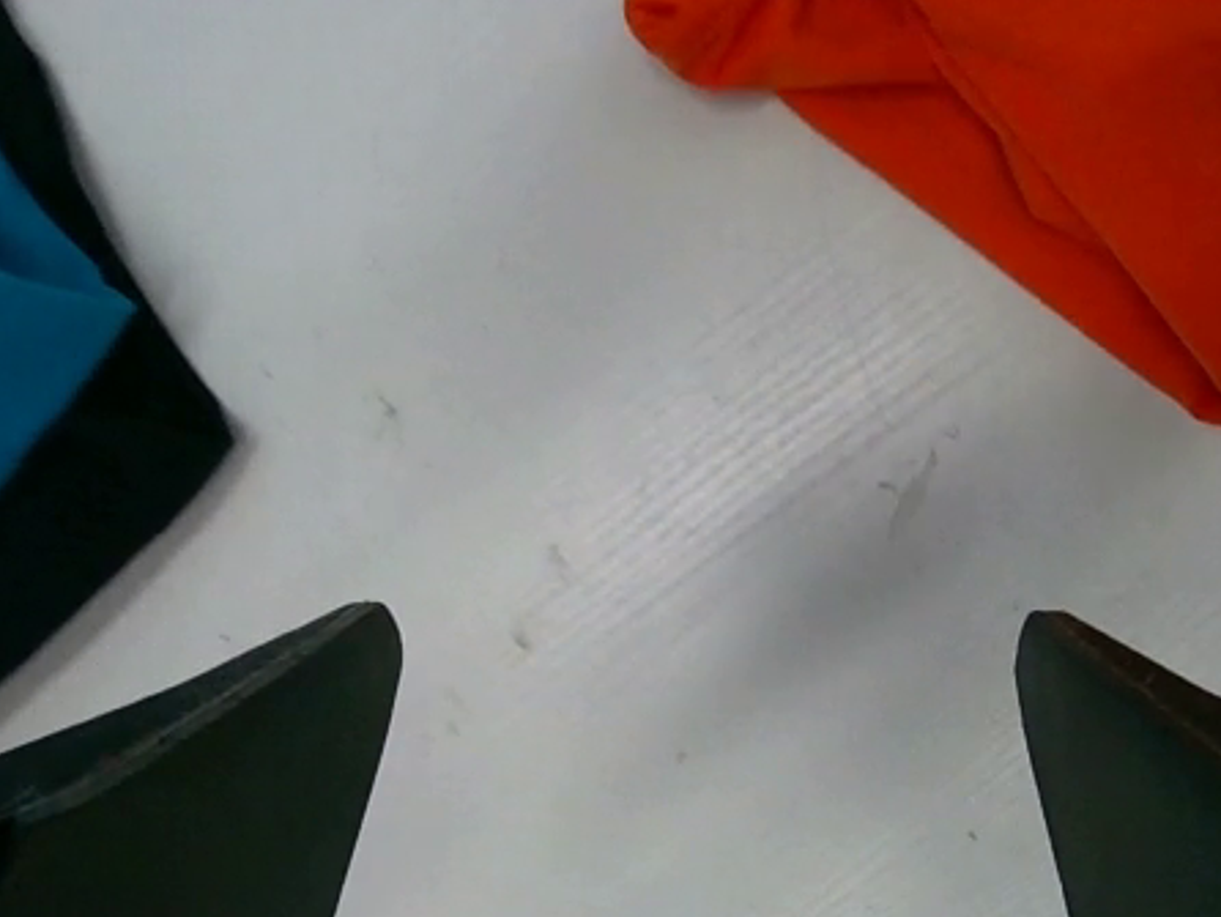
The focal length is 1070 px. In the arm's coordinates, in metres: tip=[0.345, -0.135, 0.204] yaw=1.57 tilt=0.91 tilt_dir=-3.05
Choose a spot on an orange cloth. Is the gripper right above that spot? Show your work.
Orange cloth: pixel (1173, 67)
Going straight down, the gripper lands at: (797, 574)
Offset right in the picture ~ 0.103 m
Offset up in the picture ~ 0.138 m
Picture right, in the arm's axes = (cos(yaw), sin(yaw)) = (cos(1.57), sin(1.57)) = (0.001, 1.000)
Picture up, in the arm's axes = (-sin(yaw), cos(yaw)) = (-1.000, 0.001)
Move = offset right * picture right + offset up * picture up = 0.103 * (0.001, 1.000) + 0.138 * (-1.000, 0.001) = (-0.138, 0.103) m
Target = tip + move = (0.345, -0.135) + (-0.138, 0.103) = (0.207, -0.032) m
Length of the move = sqrt((-0.138)**2 + 0.103**2) = 0.172 m
Lined up (within 0.02 m)? 0.172 >= 0.02, so no
